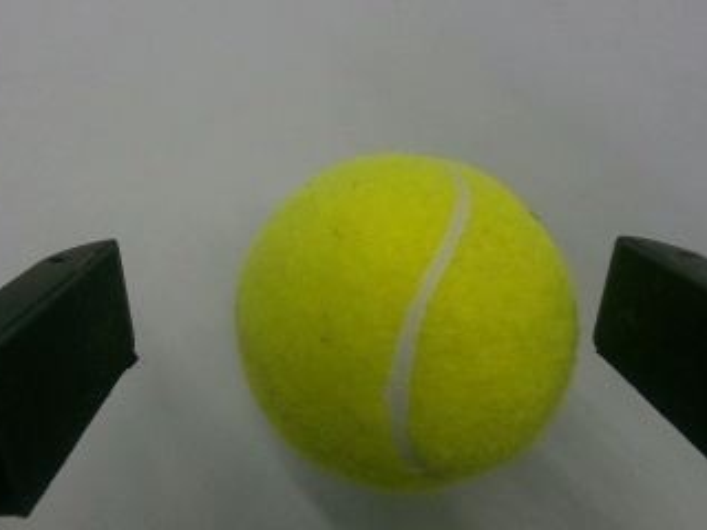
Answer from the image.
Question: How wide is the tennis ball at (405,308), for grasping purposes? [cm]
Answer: 5.7 cm

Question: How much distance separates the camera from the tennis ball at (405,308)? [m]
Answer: 0.069 m

